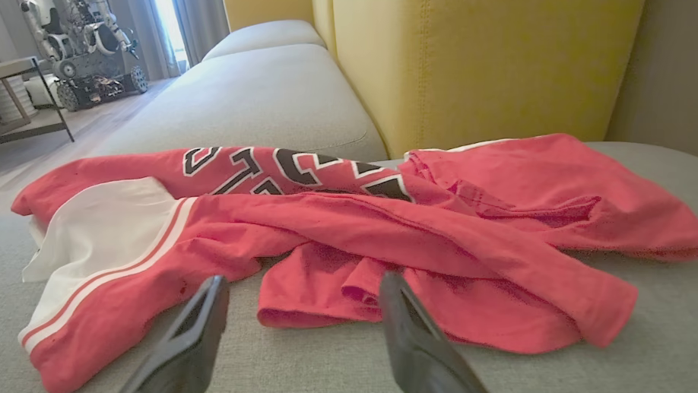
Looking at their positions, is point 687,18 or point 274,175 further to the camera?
point 687,18

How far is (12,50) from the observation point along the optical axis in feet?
9.813

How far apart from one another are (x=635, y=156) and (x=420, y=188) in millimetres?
315

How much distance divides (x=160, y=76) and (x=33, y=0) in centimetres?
105.7

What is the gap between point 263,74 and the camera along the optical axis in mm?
1026

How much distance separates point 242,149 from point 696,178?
1.324ft

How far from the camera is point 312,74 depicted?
3.255ft

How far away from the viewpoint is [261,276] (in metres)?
0.252

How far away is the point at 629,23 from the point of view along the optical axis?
21.36 inches

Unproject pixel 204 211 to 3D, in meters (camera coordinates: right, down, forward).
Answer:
(-0.107, 0.010, 0.270)

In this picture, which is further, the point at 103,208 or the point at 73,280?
the point at 103,208

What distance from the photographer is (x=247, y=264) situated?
24.6cm

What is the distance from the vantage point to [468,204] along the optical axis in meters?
0.263

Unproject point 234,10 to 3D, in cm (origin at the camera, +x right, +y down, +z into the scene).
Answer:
(-78.6, -126.4, 267.7)

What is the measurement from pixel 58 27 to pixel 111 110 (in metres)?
1.069

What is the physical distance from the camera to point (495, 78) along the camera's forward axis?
0.550 metres

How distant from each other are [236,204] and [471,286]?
0.164 metres

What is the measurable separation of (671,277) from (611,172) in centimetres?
8.1

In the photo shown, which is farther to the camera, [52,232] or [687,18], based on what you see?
[687,18]

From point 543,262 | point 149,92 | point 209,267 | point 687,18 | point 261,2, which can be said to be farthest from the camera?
point 149,92

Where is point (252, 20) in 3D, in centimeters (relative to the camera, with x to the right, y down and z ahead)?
(-66.7, -119.4, 268.3)

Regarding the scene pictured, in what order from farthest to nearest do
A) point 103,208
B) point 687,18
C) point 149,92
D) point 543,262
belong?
point 149,92 > point 687,18 > point 103,208 > point 543,262

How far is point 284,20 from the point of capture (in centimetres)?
244.8
